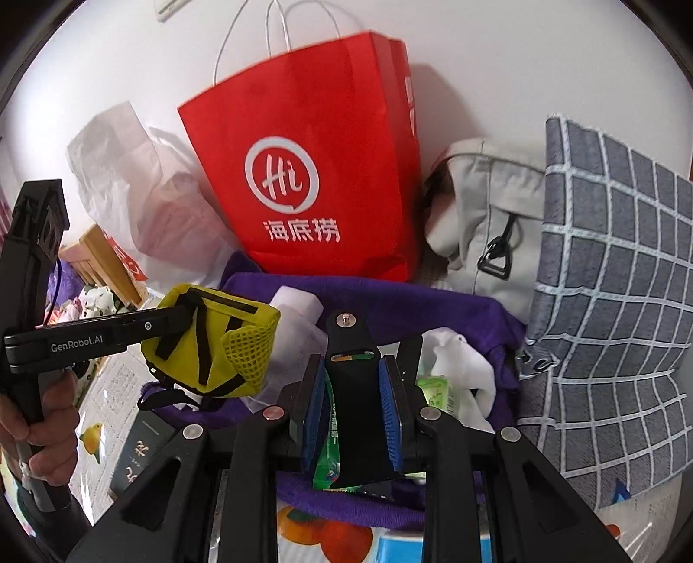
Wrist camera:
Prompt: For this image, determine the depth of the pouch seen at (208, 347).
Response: The pouch seen at (208, 347) sits about 0.158 m away.

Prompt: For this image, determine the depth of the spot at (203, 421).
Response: The spot at (203, 421) sits about 0.209 m away.

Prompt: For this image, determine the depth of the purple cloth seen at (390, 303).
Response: The purple cloth seen at (390, 303) sits about 0.273 m away.

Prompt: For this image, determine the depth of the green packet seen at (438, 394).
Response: The green packet seen at (438, 394) sits about 0.171 m away.

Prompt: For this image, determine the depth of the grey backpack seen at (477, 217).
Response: The grey backpack seen at (477, 217) sits about 0.223 m away.

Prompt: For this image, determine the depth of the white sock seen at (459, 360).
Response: The white sock seen at (459, 360) sits about 0.187 m away.

